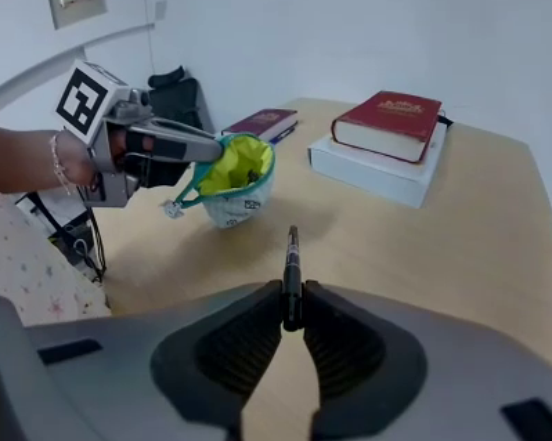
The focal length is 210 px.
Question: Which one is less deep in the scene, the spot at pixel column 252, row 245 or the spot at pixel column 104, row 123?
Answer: The spot at pixel column 104, row 123

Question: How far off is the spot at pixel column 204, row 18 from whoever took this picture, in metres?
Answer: 0.959 m

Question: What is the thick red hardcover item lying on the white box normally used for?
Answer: Reading

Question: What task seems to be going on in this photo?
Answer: A pen is apparently being put into an open pouch that another gripper is holding.

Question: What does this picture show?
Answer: A gripper's black fingers hold a pen above a wooden table with books, a white box and an open pouch, while a person on the left works a second gripper.

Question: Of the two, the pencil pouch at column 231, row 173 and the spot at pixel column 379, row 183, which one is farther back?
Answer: The spot at pixel column 379, row 183

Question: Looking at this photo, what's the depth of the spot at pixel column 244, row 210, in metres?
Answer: 0.286 m

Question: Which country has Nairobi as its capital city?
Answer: Kenya

